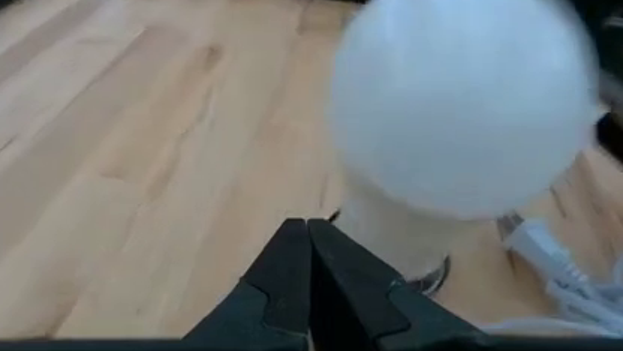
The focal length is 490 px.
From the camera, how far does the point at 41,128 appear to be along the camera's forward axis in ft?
0.963

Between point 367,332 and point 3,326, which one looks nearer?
point 367,332

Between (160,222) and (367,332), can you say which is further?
(160,222)

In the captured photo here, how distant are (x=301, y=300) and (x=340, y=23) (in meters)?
0.426

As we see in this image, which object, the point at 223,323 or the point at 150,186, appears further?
the point at 150,186

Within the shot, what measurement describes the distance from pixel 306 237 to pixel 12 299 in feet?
0.587

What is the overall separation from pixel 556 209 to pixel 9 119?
0.343 meters

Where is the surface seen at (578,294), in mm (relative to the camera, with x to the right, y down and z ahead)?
(125, 56, 241)

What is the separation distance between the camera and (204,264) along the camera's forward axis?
0.234 m

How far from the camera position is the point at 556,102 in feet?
0.319

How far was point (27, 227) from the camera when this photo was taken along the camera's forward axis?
0.771ft

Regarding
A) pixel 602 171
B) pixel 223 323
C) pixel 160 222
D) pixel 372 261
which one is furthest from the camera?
pixel 602 171

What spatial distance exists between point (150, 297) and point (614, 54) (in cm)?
21.3

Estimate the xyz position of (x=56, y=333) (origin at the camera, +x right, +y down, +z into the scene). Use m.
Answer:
(-0.108, 0.067, 0.197)

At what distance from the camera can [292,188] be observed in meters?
0.284

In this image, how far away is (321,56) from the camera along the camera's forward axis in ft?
1.337

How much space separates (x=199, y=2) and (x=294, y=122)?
211 millimetres

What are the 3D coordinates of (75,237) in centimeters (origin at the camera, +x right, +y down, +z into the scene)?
(-11.9, 3.1, 23.5)

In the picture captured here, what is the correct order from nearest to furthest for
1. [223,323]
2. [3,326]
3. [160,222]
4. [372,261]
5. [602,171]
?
[223,323], [372,261], [3,326], [160,222], [602,171]

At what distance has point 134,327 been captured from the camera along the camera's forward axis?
204mm

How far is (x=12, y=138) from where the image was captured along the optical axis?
28.3cm

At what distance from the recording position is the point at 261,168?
0.293 m

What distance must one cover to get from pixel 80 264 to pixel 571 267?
236mm
